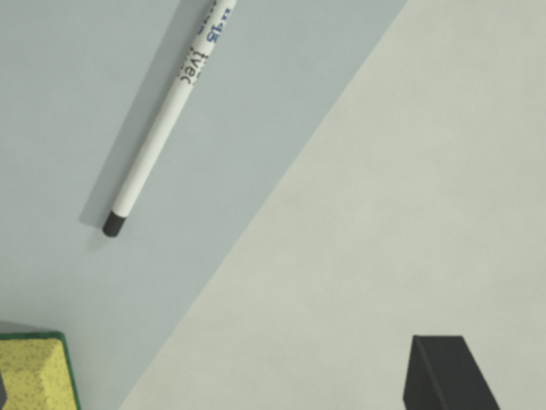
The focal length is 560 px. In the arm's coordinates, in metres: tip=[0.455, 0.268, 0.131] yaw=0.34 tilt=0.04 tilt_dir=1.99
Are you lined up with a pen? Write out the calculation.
Pen: pixel (168, 114)
Where the gripper would land: (230, 127)
Error right in the image ≈ -0.030 m
Error up in the image ≈ 0.009 m
Image right, in the arm's axes = (cos(yaw), sin(yaw)) = (cos(0.34), sin(0.34)) = (0.943, 0.333)
Image up, in the arm's axes = (-sin(yaw), cos(yaw)) = (-0.333, 0.943)
Move = error right × image right + error up × image up = -0.030 × (0.943, 0.333) + 0.009 × (-0.333, 0.943) = (-0.031, -0.002) m
Goal = tip + move = (0.455, 0.268) + (-0.031, -0.002) = (0.424, 0.266) m
Length of the move = √((-0.031)² + (-0.002)²) = 0.031 m
Lined up (within 0.02 m)? 0.031 ≥ 0.02, so no
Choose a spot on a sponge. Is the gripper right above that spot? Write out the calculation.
Sponge: pixel (21, 363)
Where the gripper would land: (230, 127)
Error right in the image ≈ -0.116 m
Error up in the image ≈ -0.125 m
Image right, in the arm's axes = (cos(yaw), sin(yaw)) = (cos(0.34), sin(0.34)) = (0.943, 0.333)
Image up, in the arm's axes = (-sin(yaw), cos(yaw)) = (-0.333, 0.943)
Move = error right × image right + error up × image up = -0.116 × (0.943, 0.333) + (-0.125) × (-0.333, 0.943) = (-0.068, -0.157) m
Goal = tip + move = (0.455, 0.268) + (-0.068, -0.157) = (0.387, 0.111) m
Length of the move = √((-0.068)² + (-0.157)²) = 0.171 m
Lined up (within 0.02 m)? 0.171 ≥ 0.02, so no
